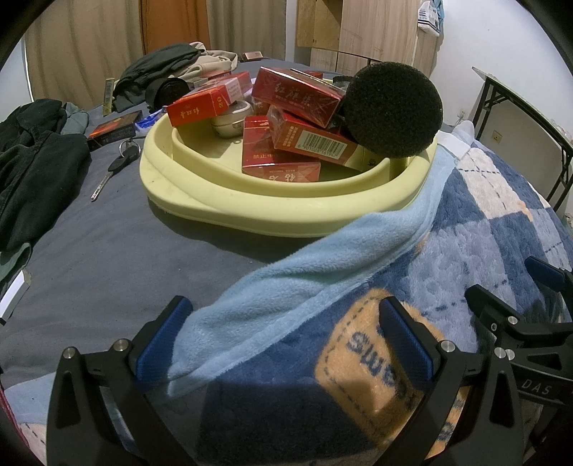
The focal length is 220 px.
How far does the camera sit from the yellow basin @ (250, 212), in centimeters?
9.6 cm or so.
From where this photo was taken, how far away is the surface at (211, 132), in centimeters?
Somewhere near 19.3 cm.
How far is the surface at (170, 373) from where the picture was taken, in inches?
The depth is 2.8 in.
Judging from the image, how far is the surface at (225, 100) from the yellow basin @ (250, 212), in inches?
It's about 4.8 in.
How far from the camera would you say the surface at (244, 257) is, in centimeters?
I'd estimate 11.8 cm.
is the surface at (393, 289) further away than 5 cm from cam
yes
